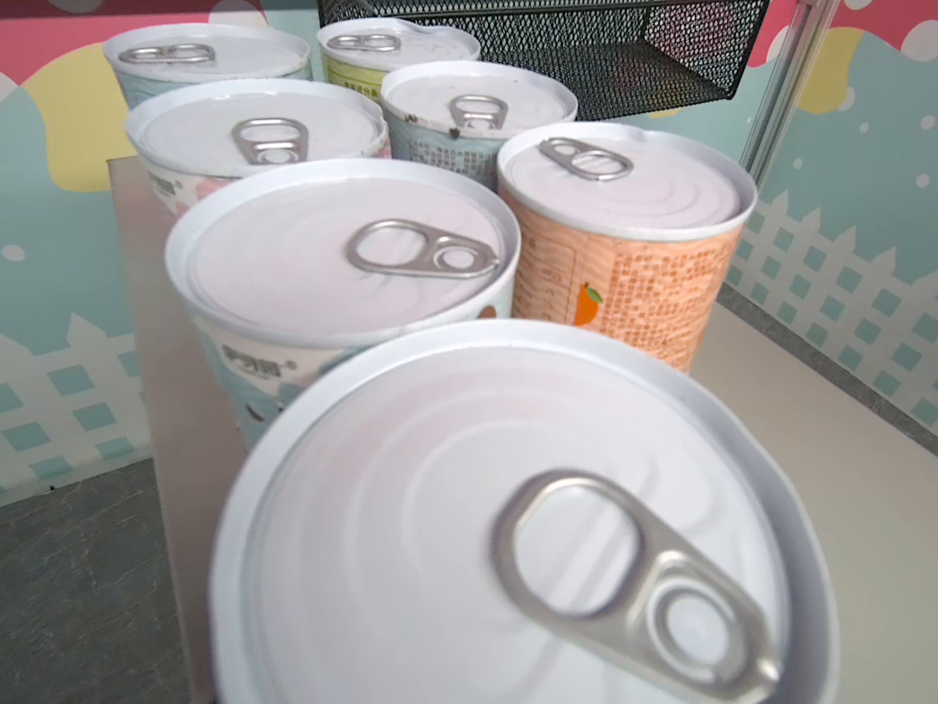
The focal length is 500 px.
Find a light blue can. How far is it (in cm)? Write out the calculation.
Pixel: (166, 56)
Endpoints: (113, 72), (304, 40)
Size in the image = √((304 - 113)² + (72 - 40)²) = 194 px
Real size ≈ 7.5 cm
Distance = focal length · real size / size in the image = 500 · 7.5 / 194 = 19.3 cm
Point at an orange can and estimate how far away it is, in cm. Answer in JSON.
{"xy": [633, 205], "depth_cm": 13.6}
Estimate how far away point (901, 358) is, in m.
0.720
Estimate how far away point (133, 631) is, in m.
0.434
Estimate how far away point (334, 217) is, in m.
0.119
